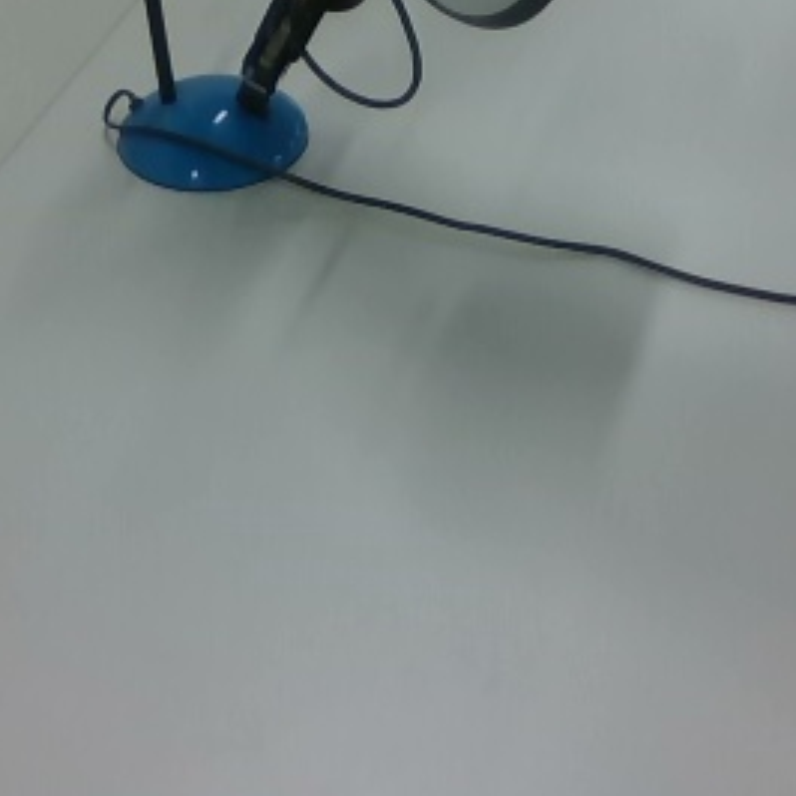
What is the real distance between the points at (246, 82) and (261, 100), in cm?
1.7
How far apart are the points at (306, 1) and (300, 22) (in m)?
0.018
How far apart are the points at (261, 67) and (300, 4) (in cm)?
4.9
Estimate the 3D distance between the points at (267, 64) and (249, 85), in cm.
8.0
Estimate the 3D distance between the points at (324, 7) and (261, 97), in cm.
12.1
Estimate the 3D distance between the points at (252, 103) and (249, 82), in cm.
1.8
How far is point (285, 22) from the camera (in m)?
1.206
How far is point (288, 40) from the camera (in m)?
1.212
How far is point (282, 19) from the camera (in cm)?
120.6
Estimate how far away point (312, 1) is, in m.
1.188
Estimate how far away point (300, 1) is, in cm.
119.0
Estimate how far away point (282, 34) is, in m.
1.207
